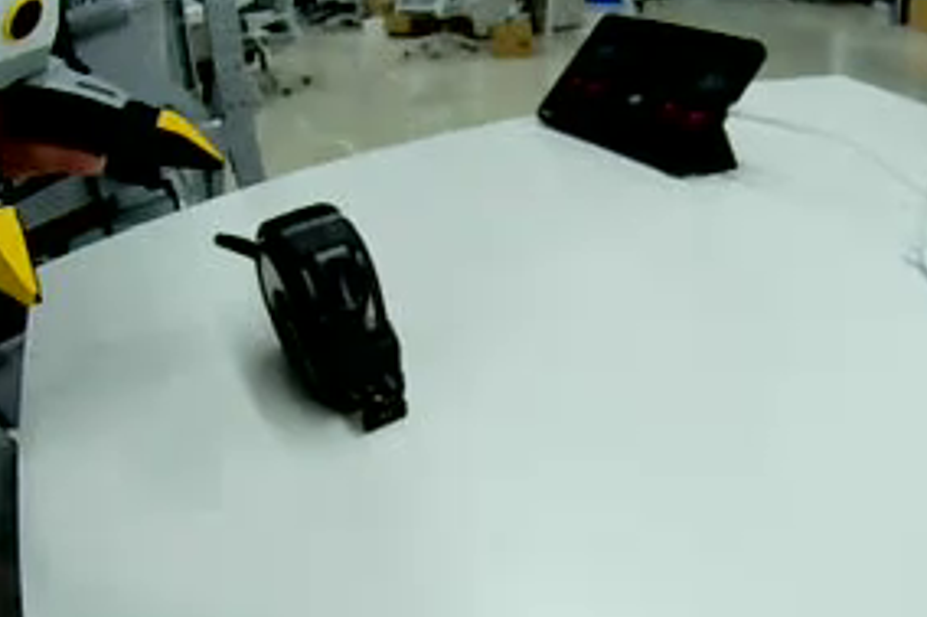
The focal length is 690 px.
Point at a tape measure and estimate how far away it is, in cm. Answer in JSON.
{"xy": [324, 295], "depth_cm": 30.3}
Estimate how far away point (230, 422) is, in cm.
32.5
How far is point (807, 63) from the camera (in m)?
3.38
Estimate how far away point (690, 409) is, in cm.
31.8
